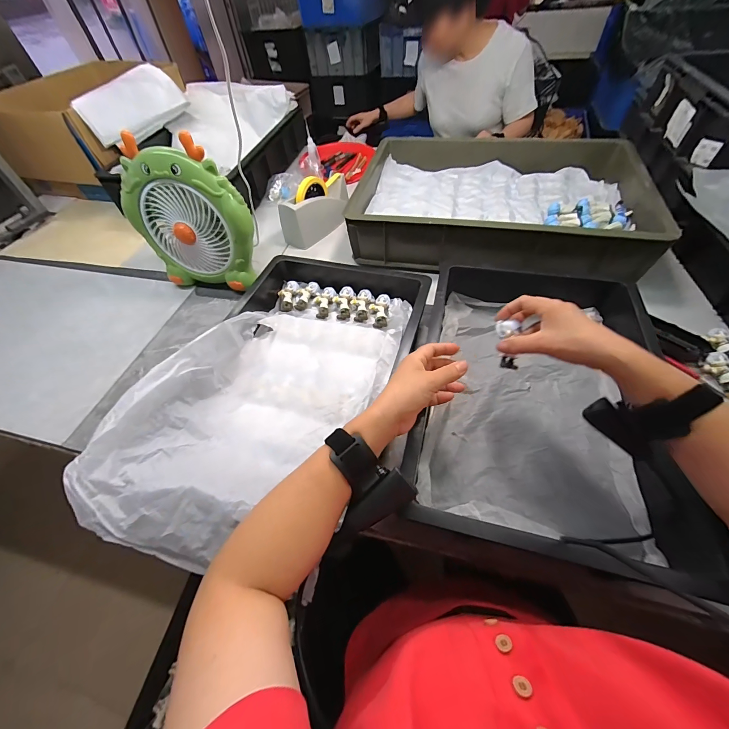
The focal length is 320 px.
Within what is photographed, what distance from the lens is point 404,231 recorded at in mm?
620

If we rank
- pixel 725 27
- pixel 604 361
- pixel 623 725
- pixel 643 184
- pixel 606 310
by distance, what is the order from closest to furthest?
pixel 623 725, pixel 604 361, pixel 606 310, pixel 643 184, pixel 725 27

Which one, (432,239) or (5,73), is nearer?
(432,239)

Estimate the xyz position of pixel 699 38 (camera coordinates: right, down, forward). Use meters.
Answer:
(1.146, -1.115, 1.078)

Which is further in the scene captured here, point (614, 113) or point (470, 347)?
point (614, 113)

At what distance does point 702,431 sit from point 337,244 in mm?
680

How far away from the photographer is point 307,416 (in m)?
0.447

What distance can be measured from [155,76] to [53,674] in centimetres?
193.4

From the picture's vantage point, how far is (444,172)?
0.794 meters

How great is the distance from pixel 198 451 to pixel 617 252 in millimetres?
723

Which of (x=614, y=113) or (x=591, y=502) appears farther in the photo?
(x=614, y=113)

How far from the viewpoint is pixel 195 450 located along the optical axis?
392 millimetres

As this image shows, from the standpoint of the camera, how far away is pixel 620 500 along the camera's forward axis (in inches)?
15.24

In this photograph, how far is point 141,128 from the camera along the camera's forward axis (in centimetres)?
87.3

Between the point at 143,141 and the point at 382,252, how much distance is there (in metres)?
0.799

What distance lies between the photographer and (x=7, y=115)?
31.09 inches

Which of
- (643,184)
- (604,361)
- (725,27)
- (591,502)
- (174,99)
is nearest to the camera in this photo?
(604,361)

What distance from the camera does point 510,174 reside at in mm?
757

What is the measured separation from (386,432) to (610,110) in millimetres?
1704

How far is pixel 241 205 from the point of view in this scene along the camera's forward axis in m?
0.545

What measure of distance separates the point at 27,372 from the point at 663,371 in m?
0.890

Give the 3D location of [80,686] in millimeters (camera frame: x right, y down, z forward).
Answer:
(-1010, 1145, 1121)

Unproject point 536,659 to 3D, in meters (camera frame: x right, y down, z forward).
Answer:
(0.121, 0.206, 0.221)
